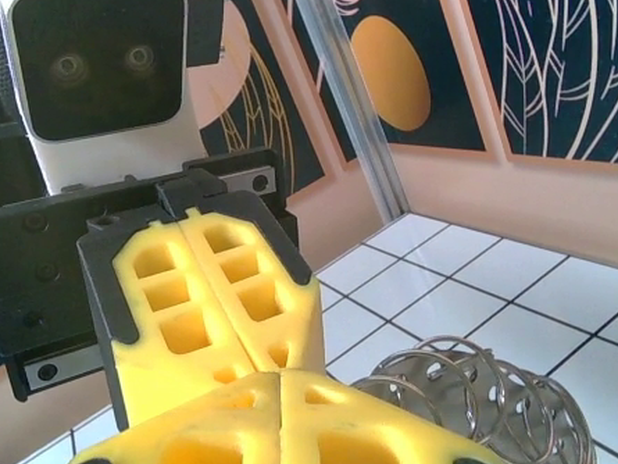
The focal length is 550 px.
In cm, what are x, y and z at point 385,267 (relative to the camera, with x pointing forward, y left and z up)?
(79.7, -10.7, -4.9)

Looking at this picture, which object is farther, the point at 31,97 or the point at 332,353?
the point at 332,353

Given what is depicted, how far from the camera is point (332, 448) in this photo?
0.073m

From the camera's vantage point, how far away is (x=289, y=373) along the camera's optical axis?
0.090 meters

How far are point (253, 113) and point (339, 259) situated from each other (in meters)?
0.263

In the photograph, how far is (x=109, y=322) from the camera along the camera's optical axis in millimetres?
116

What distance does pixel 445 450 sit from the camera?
68 mm

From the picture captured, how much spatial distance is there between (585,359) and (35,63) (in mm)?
530

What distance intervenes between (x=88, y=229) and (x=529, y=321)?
1.766ft

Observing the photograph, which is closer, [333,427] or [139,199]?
[333,427]

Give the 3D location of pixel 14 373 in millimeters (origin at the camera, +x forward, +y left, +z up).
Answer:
(164, 91, -43)

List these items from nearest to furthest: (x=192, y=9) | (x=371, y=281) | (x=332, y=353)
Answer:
(x=192, y=9) → (x=332, y=353) → (x=371, y=281)

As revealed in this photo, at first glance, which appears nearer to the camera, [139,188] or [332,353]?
[139,188]

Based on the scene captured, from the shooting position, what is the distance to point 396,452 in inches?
2.85

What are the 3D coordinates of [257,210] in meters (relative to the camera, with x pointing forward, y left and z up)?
(0.151, 0.014, 0.006)

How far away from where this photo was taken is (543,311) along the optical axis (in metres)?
0.595

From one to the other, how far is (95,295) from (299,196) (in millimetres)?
774

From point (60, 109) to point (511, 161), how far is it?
64.6 centimetres

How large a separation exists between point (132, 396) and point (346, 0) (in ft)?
2.554

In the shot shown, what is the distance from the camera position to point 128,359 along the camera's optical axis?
111 mm

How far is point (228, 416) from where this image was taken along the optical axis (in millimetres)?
76

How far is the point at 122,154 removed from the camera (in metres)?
0.153

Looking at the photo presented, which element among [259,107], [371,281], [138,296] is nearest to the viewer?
[138,296]
